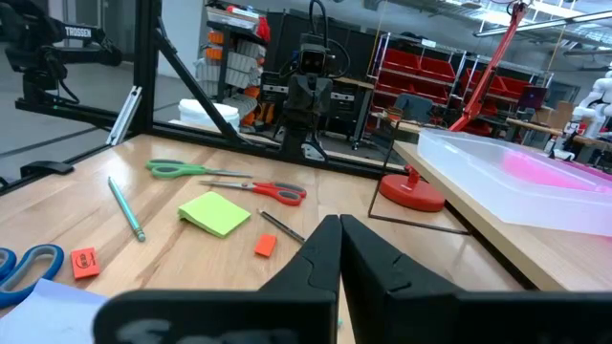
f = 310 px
Prompt: Suppose a robot must pull the orange eraser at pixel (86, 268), not push it, so it ends up further off-centre in the image. Which side of the orange eraser should the gripper hold, left or right?
A. right B. left
Response: B. left

Prompt: Measuring x from the photo's centre, increasing to the right, is the blue-handled scissors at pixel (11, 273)'s horizontal error positive or negative?
A. negative B. positive
Response: A. negative

